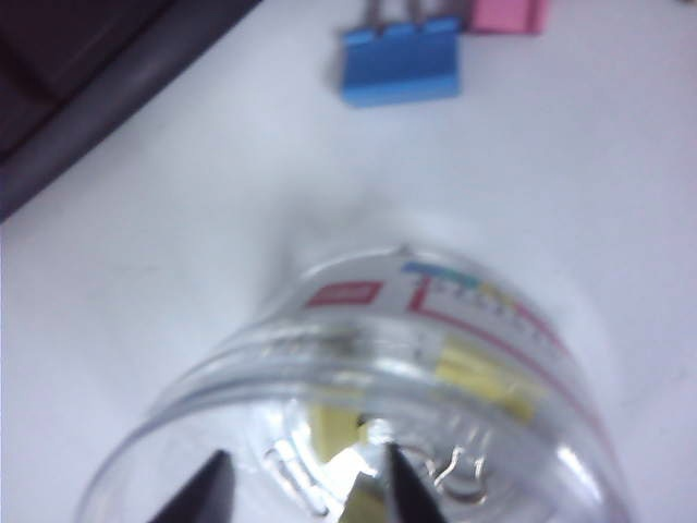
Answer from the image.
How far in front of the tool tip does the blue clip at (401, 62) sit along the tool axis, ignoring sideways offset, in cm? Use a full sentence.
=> The fingertips would draw level with the blue clip at (401, 62) after a forward move of 4.7 centimetres.
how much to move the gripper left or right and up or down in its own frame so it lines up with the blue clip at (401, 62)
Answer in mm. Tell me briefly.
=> It's 18 millimetres to the right and 66 millimetres up.
